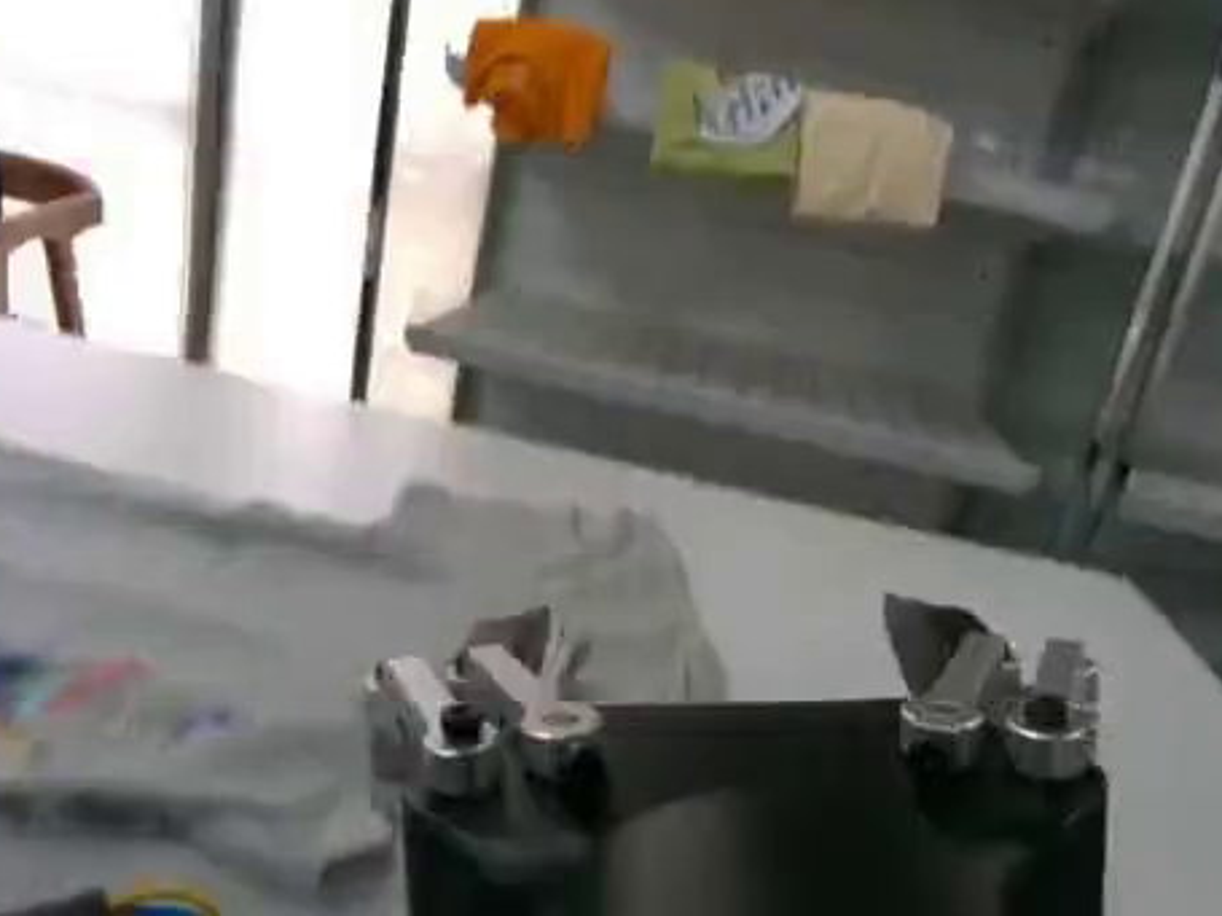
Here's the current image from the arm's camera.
Ignore everything else; how wide is the fabric at (688,149)? 4.8 in
Can you estimate how long the fabric at (688,149) is? 7.0 in
What depth would a depth sensor at the camera report for the fabric at (688,149)? 43.8 in
